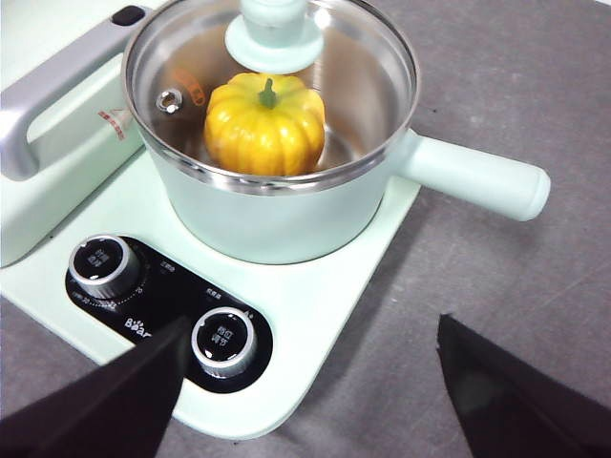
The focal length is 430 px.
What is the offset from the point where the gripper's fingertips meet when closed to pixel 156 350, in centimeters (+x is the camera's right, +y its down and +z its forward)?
(-3.7, -0.1, -2.3)

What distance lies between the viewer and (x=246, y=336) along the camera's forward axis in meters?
0.23

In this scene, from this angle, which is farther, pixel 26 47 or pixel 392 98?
pixel 26 47

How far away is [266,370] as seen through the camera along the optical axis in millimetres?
239

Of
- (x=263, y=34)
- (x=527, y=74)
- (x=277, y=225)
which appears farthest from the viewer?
(x=527, y=74)

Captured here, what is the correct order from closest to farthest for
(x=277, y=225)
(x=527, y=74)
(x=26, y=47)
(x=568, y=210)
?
(x=277, y=225)
(x=26, y=47)
(x=568, y=210)
(x=527, y=74)

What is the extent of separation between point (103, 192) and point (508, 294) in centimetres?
30.3

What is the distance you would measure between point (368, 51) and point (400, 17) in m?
0.29

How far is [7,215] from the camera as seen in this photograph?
24.4 centimetres

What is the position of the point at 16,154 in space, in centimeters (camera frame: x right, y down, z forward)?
(-16.5, -4.1, 24.0)

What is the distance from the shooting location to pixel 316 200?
0.702 ft

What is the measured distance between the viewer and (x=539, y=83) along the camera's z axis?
1.503 ft

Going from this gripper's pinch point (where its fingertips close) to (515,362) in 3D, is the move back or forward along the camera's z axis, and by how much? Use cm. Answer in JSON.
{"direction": "back", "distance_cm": 3.1}

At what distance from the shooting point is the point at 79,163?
10.56 inches

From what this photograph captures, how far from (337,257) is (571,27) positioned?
45.6 centimetres

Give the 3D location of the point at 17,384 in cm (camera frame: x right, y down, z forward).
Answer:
(-19.2, 10.2, 28.0)

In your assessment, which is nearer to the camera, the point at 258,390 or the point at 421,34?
the point at 258,390

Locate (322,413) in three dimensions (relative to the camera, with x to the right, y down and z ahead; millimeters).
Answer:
(6, 122, 282)

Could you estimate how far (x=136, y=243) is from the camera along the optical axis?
27.1cm

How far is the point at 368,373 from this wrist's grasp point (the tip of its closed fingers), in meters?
0.19

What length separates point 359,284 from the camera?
0.27 m

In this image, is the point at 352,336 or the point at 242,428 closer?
the point at 242,428

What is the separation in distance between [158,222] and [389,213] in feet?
0.51

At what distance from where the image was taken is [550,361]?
0.31 meters

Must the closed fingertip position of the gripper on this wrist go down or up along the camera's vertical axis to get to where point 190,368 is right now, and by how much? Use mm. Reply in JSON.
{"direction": "down", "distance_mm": 47}

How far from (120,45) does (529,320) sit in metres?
0.34

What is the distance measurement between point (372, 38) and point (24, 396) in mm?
313
